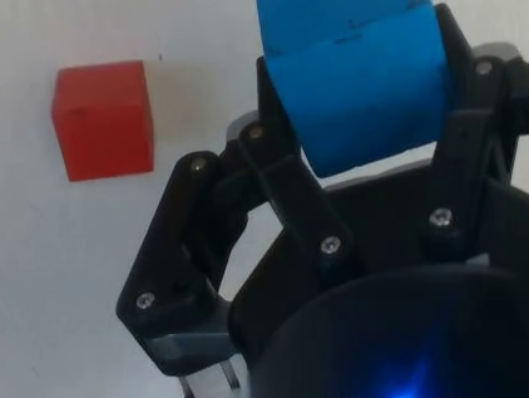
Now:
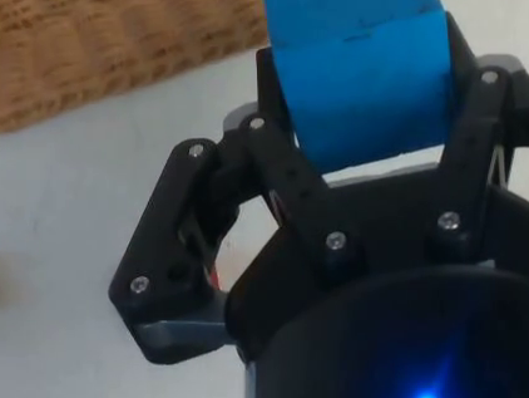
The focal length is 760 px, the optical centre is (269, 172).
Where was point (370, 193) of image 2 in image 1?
moved
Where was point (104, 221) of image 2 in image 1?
[11, 30]
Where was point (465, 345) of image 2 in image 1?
on the gripper
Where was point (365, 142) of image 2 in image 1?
moved
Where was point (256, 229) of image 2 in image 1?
[190, 39]
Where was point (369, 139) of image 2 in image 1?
moved
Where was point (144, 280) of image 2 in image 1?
moved
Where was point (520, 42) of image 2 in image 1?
out of view
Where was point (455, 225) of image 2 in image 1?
moved
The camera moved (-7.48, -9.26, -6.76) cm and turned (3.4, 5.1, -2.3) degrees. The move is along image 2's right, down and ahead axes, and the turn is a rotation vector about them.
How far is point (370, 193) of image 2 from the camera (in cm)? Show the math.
Same point in image 1: it moved, so can't triangulate
Depth by eye ≈ 15.2 cm
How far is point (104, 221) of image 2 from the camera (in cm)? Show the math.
Same point in image 1: (11, 30)
Lens distortion: small
Without the rotation = (11, 30) rotated by (-3.4, -5.1, 2.3) degrees = (-59, 60)
Parallax in x = -59 − 104 = -163 px
Pixels from centre = -59 − 269 = -328 px
Depth = (focal length × move right − pixels from centre × move ahead) / parallax = (760 × (-7.48) − (-328) × (-6.76)) / (-163) = (-5684.8 − 2217.28) / (-163) = -7902.08 / (-163) = 48.5 cm
